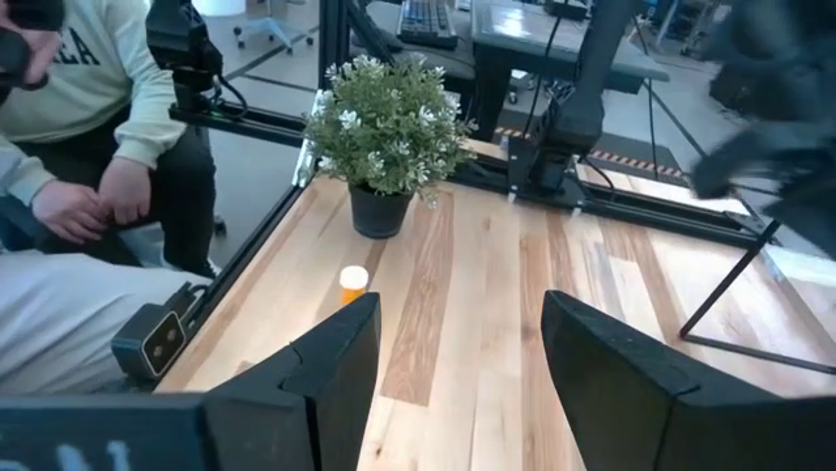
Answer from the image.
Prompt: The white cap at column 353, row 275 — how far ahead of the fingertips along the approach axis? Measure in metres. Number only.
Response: 0.282

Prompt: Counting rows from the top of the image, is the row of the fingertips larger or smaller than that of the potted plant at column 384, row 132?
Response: larger

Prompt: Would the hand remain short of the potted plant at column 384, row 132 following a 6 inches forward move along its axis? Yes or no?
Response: yes

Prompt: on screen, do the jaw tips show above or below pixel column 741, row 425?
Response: above

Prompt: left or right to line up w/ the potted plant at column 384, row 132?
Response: left

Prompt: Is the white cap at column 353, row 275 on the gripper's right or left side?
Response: left

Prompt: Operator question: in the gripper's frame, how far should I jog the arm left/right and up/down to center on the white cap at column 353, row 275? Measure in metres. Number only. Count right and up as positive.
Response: [-0.079, -0.124]

